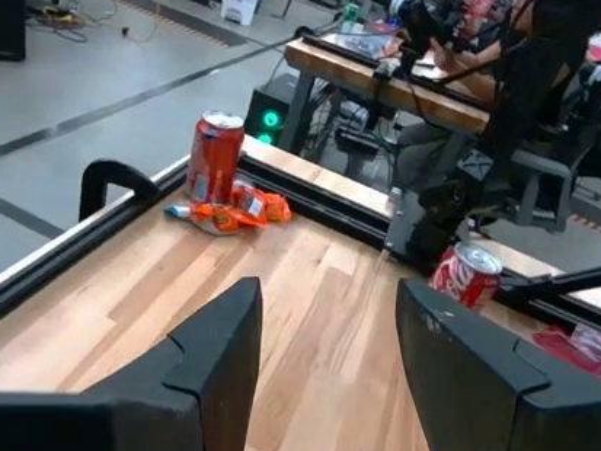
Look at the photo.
Q: Is the camera more than 0.3 metres away from pixel column 283, row 367?
A: Yep
Q: I'd like the distance from the camera to pixel column 83, row 38. Report lengths in m.
A: 3.53
Q: what is distance of pixel column 29, row 210 to the camera
Report lengths in m.
A: 1.83
Q: Depth to pixel column 40, row 13, please. Report lengths in m.
A: 3.53
Q: How far away from the viewer does pixel column 457, row 389 sit? Report lengths in m.
A: 0.08
Q: Can you tell how far pixel column 386, row 262 is from the camera? Report lengths in m.
A: 0.69
Q: Is pixel column 34, row 179 in excess of 4 metres from the lens?
A: Nope
